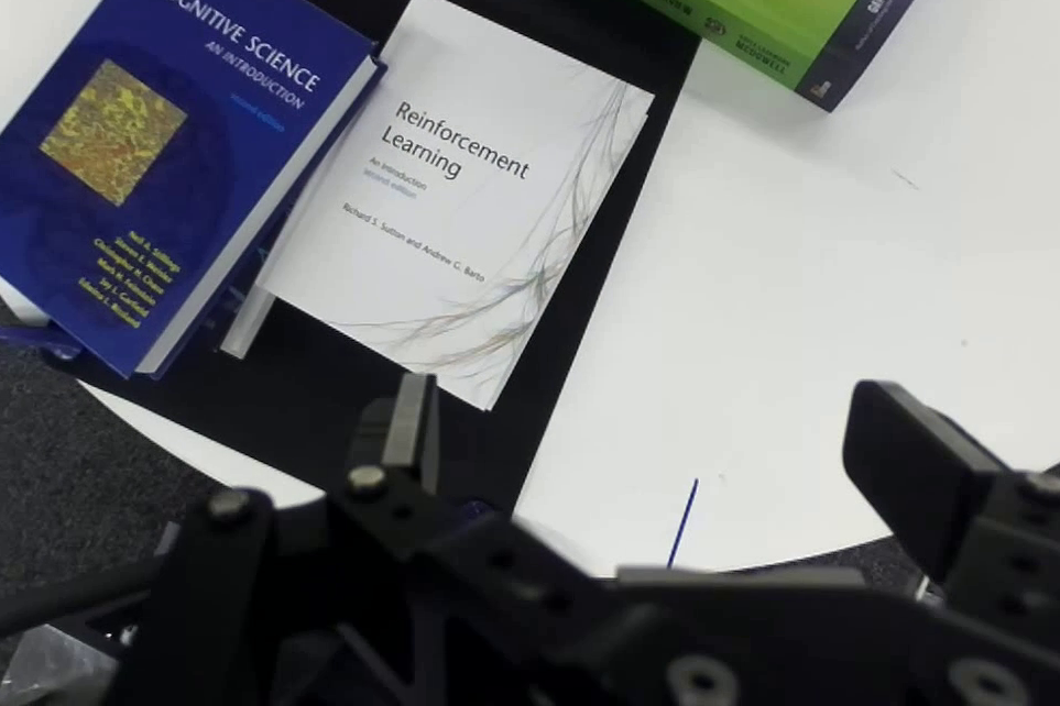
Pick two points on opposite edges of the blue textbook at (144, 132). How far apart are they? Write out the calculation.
Physical size ≈ 18.7 cm
Edge pixels: (53, 65), (271, 227)
Size in the image = √((271 - 53)² + (227 - 65)²) = 272 px
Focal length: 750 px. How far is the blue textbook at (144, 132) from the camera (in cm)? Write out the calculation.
Depth = focal length · physical size / size in the image = 750 · 18.7 / 272 = 51.6 cm
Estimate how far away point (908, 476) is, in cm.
13.6
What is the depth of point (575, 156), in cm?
49.7
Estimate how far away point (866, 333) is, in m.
0.496
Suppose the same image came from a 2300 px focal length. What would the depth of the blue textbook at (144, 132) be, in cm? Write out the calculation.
Depth = focal length · physical size / size in the image = 2300 · 18.7 / 272 = 158.1 cm
